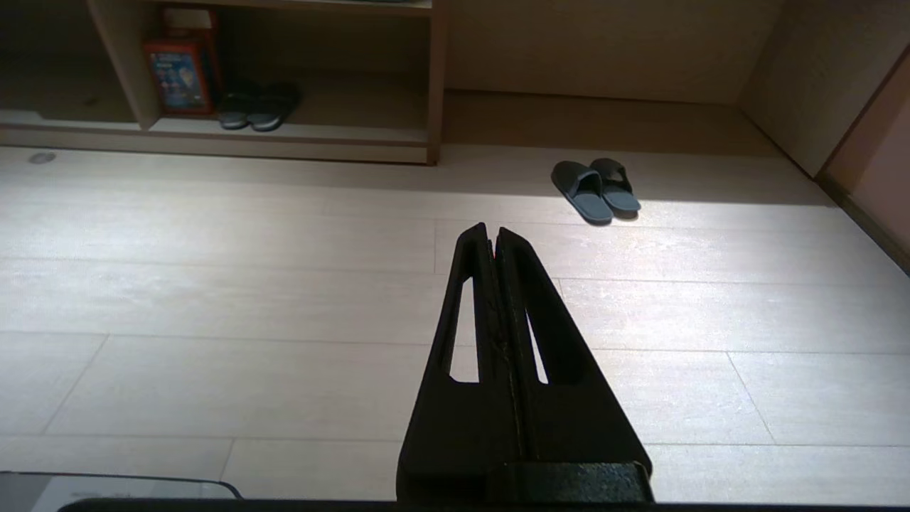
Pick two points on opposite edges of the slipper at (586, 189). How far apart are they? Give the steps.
Physical size ~ 11.2 cm
Opposite edges: (570, 203), (600, 178)
Apparent size = sqrt((600 - 570)**2 + (203 - 178)**2) = 39 px
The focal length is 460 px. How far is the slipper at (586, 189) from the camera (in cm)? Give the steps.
Distance = focal length * physical size / apparent size = 460 * 11.2 / 39 = 132.1 cm
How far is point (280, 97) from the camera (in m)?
1.383
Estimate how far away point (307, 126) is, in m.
1.340
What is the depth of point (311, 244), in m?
1.083
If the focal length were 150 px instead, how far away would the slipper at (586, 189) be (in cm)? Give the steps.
Distance = focal length * physical size / apparent size = 150 * 11.2 / 39 = 43.1 cm
